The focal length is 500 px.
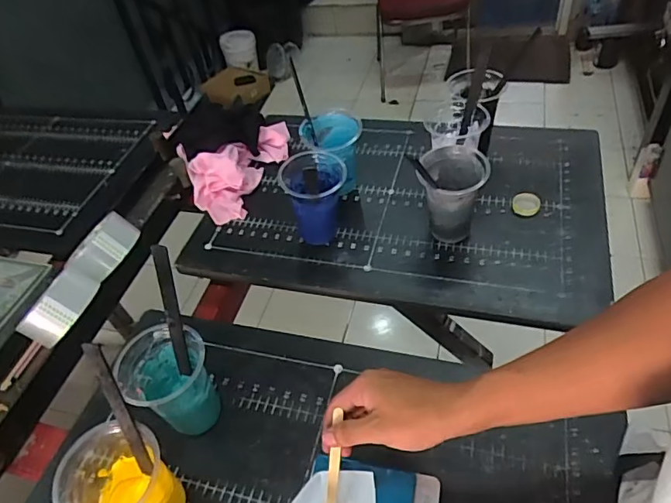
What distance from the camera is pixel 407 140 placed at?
0.839m

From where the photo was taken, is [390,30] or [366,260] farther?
[390,30]

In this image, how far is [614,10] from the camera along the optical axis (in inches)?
72.54

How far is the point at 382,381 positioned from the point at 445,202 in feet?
0.867

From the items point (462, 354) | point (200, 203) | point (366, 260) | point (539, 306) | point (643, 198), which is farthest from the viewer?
point (643, 198)

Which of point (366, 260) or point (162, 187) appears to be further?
point (162, 187)

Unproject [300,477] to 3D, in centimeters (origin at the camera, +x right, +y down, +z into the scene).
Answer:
(-3.6, 23.2, 51.0)

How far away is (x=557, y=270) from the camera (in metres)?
0.635

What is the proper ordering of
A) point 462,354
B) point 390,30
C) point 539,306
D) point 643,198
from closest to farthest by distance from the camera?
1. point 539,306
2. point 462,354
3. point 643,198
4. point 390,30

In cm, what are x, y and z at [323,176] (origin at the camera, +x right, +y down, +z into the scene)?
(-1.7, -10.4, 69.1)

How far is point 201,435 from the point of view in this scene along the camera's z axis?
0.559m

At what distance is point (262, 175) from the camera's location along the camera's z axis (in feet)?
2.798

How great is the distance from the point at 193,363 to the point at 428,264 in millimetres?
325

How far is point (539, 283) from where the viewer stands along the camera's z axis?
2.054ft

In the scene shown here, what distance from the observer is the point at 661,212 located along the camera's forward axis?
5.110 ft

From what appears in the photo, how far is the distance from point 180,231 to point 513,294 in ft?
2.436

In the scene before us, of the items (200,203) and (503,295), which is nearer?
(503,295)

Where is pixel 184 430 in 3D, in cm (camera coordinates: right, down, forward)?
(-16.8, 20.0, 55.6)

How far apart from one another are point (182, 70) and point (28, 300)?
6.809 feet

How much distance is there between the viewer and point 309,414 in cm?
55.3

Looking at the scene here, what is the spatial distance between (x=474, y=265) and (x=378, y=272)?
127mm

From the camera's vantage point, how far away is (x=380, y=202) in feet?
2.498

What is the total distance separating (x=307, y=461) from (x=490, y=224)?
0.397 meters
